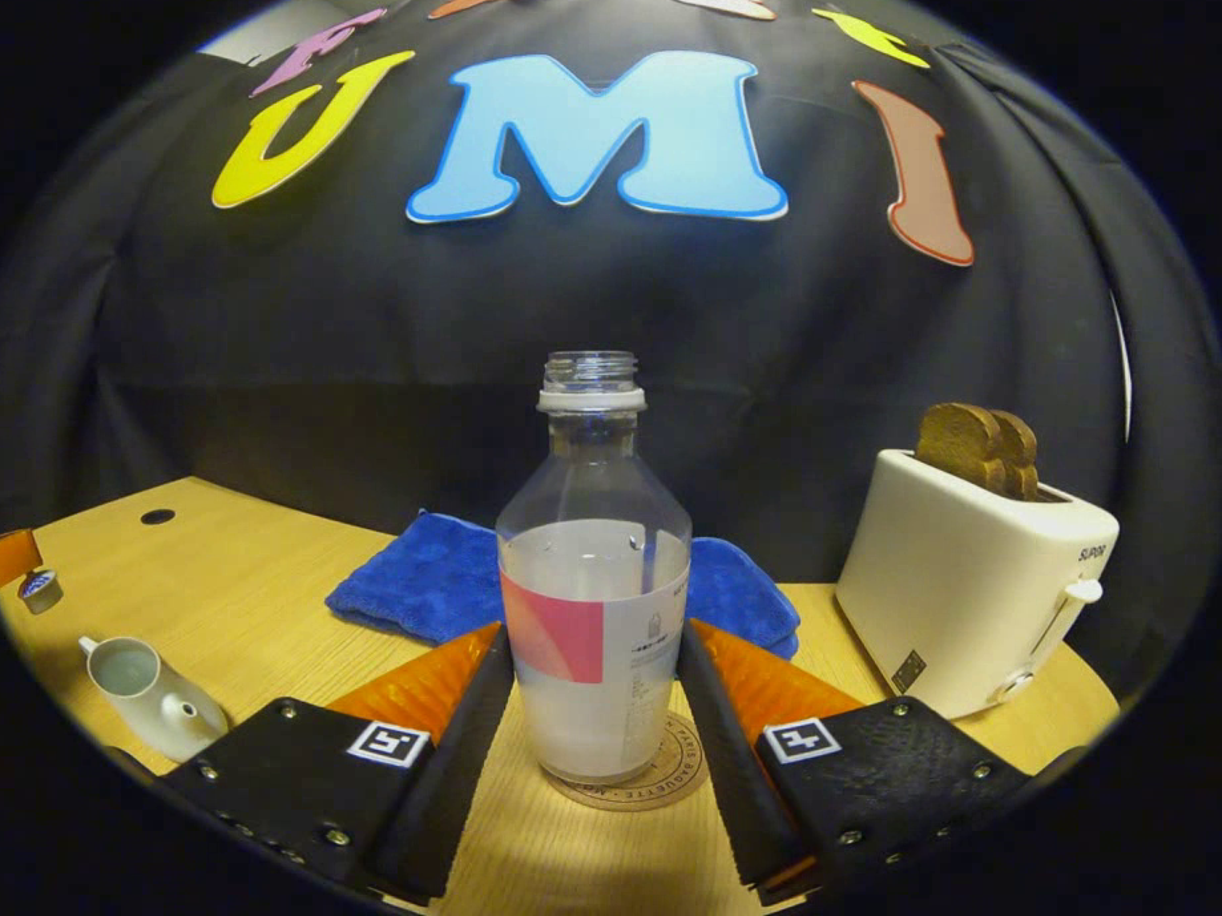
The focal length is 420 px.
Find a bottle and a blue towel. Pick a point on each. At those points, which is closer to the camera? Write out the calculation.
Bottle: pixel (592, 528), depth ~ 10.3 cm
Blue towel: pixel (420, 592), depth ~ 28.0 cm
Comparison: 10.3 < 28.0
Answer: bottle
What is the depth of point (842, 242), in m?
0.30
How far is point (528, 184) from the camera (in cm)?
31.1
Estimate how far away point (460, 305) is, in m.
0.34
